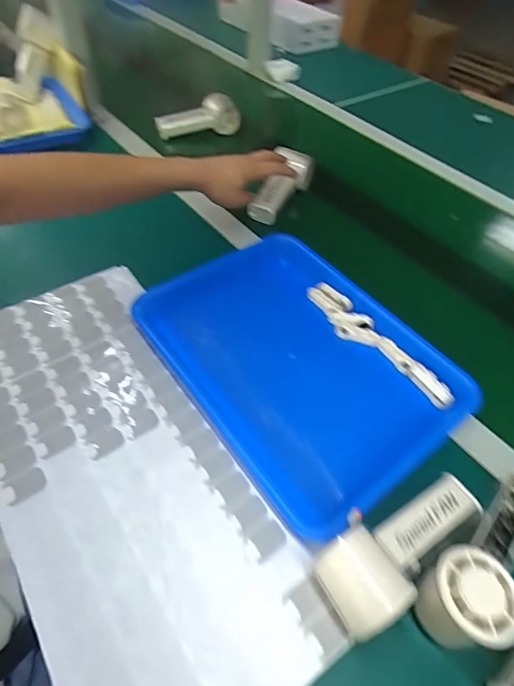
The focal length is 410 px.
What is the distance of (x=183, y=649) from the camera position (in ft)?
0.986

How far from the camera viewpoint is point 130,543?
340mm

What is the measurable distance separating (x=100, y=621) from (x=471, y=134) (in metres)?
1.127

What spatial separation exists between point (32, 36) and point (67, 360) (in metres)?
0.723

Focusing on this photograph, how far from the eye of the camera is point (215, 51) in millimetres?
1119

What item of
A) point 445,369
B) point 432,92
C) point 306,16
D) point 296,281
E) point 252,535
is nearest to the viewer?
point 252,535

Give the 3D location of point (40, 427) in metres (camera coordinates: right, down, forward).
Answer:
(-0.212, 0.083, 0.399)

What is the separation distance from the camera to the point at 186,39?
1160mm

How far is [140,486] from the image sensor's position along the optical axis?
37.0 cm

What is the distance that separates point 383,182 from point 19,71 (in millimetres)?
788

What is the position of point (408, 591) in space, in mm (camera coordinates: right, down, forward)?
(109, 179, 293)

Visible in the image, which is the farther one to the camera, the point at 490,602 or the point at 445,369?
the point at 445,369

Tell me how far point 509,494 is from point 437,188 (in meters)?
0.606

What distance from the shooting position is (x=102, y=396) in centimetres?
42.3

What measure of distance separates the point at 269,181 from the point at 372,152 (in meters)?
0.358

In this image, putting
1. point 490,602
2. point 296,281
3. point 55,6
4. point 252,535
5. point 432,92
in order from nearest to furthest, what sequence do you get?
1. point 490,602
2. point 252,535
3. point 296,281
4. point 55,6
5. point 432,92

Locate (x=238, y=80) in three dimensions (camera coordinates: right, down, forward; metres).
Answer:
(-0.051, -0.722, 1.121)

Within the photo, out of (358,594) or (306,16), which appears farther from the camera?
(306,16)

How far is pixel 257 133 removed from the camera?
82.3 cm

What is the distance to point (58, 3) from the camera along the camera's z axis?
761mm

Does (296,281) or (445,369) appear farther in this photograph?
(296,281)

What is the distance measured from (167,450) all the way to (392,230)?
0.510 m

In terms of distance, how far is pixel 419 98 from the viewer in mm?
957
